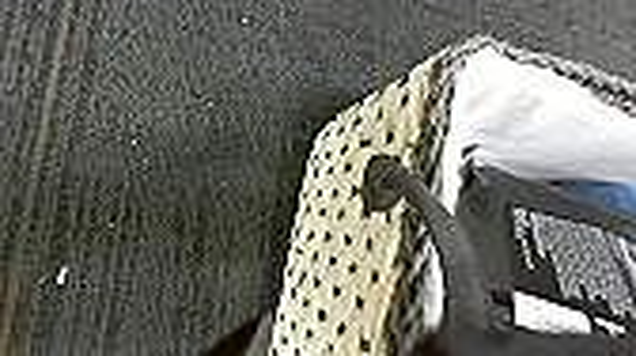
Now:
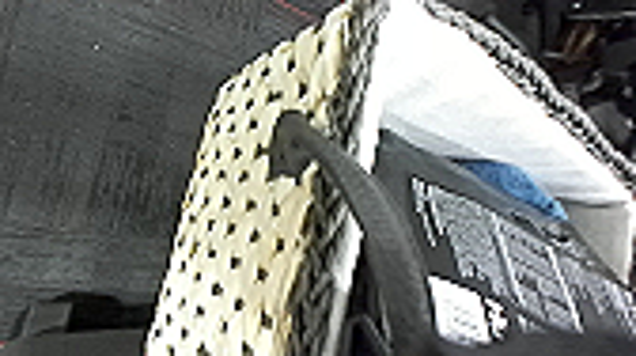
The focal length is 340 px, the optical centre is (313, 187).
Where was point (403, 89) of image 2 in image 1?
[490, 123]
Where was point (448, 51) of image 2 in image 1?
[533, 85]
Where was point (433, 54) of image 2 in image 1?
[518, 91]
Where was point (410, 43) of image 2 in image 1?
[494, 86]
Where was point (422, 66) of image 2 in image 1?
[507, 101]
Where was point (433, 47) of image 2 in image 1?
[517, 84]
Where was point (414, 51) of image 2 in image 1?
[498, 91]
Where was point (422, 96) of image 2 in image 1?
[510, 126]
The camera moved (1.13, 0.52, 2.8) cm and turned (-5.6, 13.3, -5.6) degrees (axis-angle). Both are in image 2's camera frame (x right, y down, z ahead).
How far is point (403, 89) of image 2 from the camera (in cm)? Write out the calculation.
Match in image 1: (490, 123)
Lens distortion: small
With the camera's turn undone = (490, 123) rotated by (5.6, -13.3, 5.6) degrees = (408, 108)
Parallax in y = 108 − 89 = 19 px
Pixels from centre = 108 − 187 = -79 px
Depth = (focal length × move down − pixels from centre × move ahead) ÷ parallax = (340 × 0.52 − (-79) × 2.8) ÷ 19 = (176.8 − (-221.2)) ÷ 19 = 398 ÷ 19 = 20.9 cm
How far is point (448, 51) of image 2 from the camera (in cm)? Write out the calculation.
Match in image 1: (533, 85)
Lens distortion: small
With the camera's turn undone = (533, 85) rotated by (5.6, -13.3, 5.6) degrees = (448, 78)
Parallax in y = 78 − 51 = 27 px
Pixels from centre = 78 − 187 = -109 px
Depth = (focal length × move down − pixels from centre × move ahead) ÷ parallax = (340 × 0.52 − (-109) × 2.8) ÷ 27 = (176.8 − (-305.2)) ÷ 27 = 482 ÷ 27 = 17.9 cm
